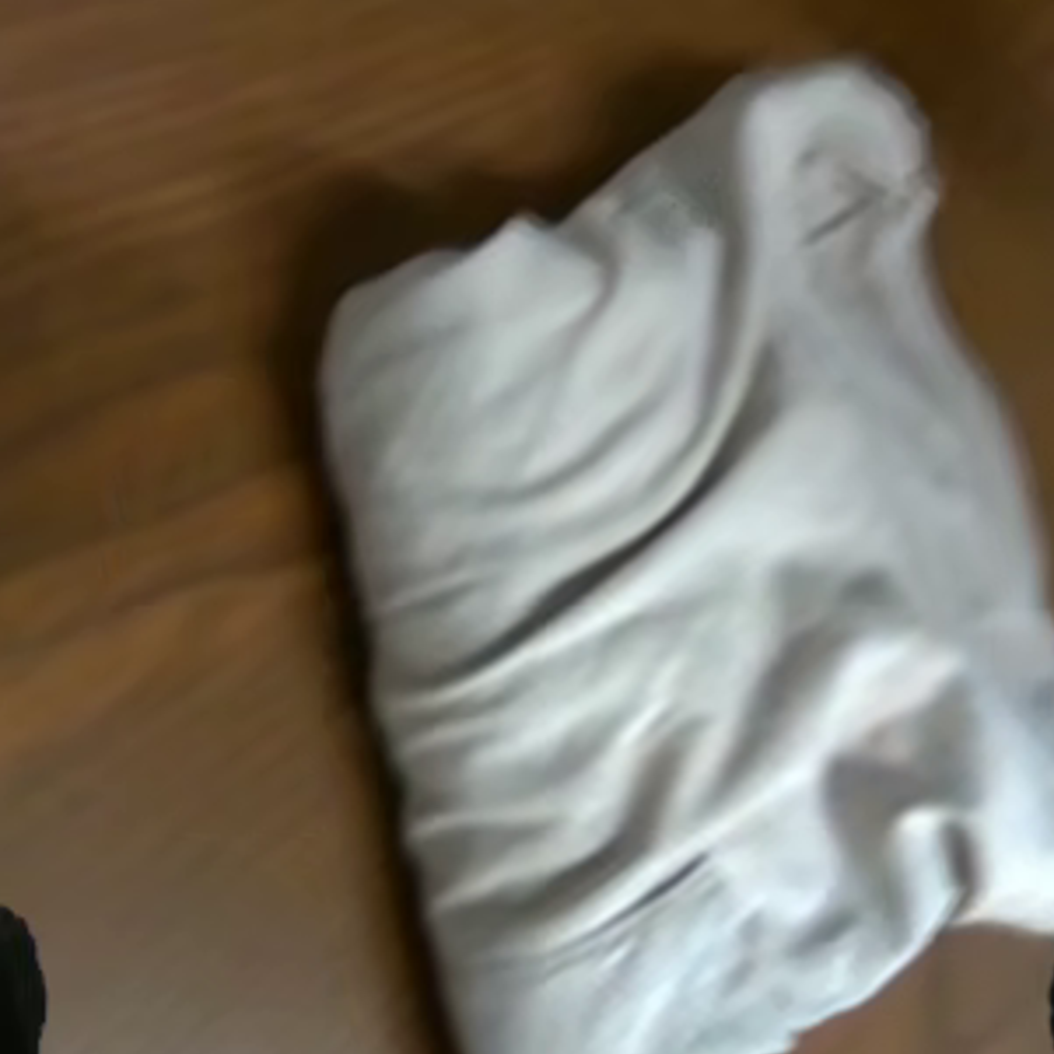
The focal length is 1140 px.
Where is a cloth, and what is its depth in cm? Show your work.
Position in the image: (723, 670)
Endpoints: (570, 220), (828, 1012)
Size in the image = √((828 − 570)² + (1012 − 220)²) = 833 px
Actual size ≈ 17.8 cm
Distance from the camera = focal length × actual size / size in the image = 1140 × 17.8 / 833 = 24.4 cm
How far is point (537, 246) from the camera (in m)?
0.230
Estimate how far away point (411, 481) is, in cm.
22.3
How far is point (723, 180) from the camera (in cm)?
27.5
